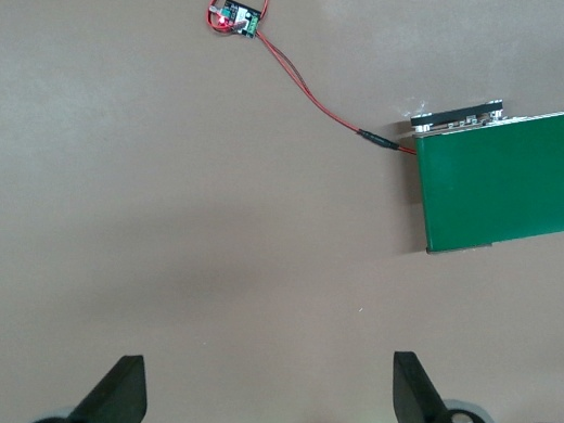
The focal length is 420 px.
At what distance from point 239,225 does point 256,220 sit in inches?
1.04

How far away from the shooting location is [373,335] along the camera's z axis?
0.646m

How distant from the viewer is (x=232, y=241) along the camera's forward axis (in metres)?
0.625

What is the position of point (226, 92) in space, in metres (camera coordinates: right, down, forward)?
(-0.076, -0.163, 0.575)

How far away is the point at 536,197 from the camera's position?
50.8 centimetres

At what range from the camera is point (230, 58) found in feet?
1.848

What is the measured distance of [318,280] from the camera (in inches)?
24.84

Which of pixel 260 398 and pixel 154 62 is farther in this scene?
pixel 260 398

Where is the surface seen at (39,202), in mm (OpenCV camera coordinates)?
(-357, -14, 630)

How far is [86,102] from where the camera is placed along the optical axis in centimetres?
59.0

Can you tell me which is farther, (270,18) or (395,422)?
(395,422)

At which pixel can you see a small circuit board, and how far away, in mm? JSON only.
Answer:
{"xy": [238, 17], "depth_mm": 542}

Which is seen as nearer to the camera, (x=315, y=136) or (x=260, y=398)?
(x=315, y=136)

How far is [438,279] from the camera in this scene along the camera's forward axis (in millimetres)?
618

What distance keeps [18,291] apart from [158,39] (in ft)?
1.453

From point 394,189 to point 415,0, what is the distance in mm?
250

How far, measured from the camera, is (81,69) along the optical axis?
1.903 ft

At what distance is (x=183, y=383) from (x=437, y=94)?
1.920 ft
